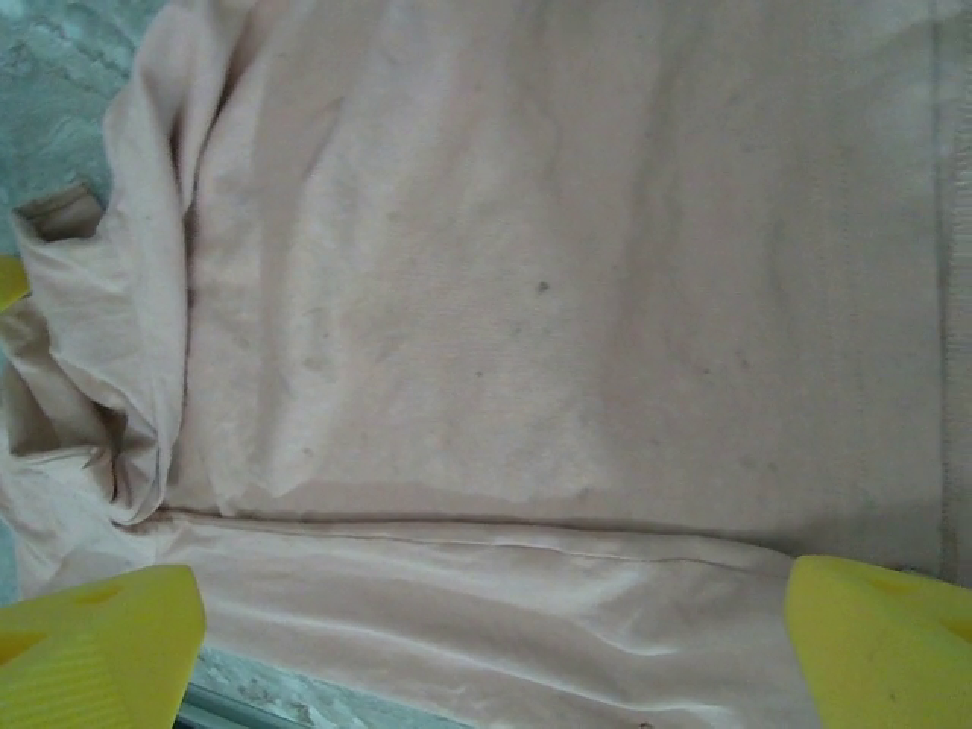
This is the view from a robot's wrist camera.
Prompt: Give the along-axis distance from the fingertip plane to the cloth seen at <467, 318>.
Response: About 14.4 centimeters

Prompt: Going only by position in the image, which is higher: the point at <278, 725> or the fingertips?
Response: The fingertips

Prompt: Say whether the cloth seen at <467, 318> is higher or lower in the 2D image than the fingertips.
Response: Higher

